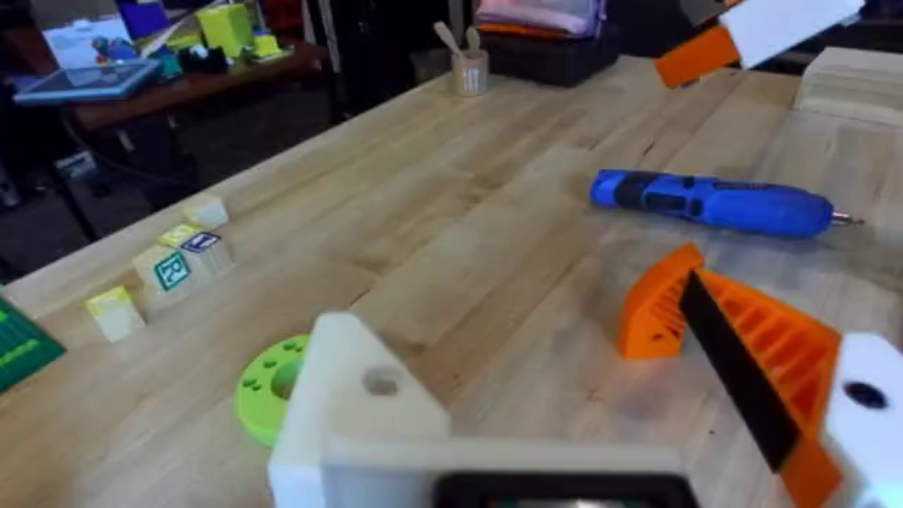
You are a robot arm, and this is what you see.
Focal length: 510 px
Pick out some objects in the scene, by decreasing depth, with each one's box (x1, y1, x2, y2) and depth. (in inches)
yellow green box: [196, 4, 254, 58]; 60.0 in
blue tablet: [13, 59, 159, 106]; 54.4 in
wooden utensil cup: [452, 49, 488, 96]; 32.2 in
black storage bin: [483, 24, 619, 87]; 32.2 in
wooden letter block: [794, 48, 903, 127]; 26.2 in
wooden letter block: [183, 193, 230, 231]; 22.4 in
wooden letter block: [181, 231, 234, 279]; 19.5 in
wooden letter block: [133, 246, 190, 294]; 19.2 in
blue electric screwdriver: [591, 169, 863, 237]; 18.0 in
wooden letter block: [86, 286, 145, 341]; 17.1 in
green plastic ring: [234, 334, 309, 447]; 14.2 in

